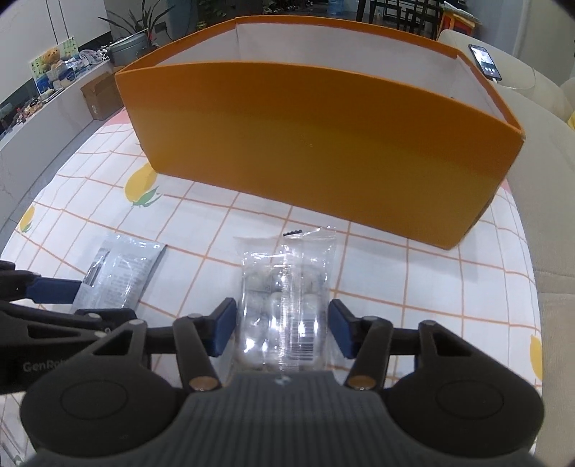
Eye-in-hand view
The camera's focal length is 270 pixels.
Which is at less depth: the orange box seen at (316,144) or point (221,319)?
point (221,319)
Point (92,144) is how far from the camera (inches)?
11.8 inches
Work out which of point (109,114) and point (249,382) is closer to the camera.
point (249,382)
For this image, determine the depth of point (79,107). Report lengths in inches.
43.4 inches
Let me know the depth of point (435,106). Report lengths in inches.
4.3 inches
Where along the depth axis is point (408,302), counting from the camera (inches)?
6.6 inches
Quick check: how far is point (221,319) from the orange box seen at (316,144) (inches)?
4.6 inches
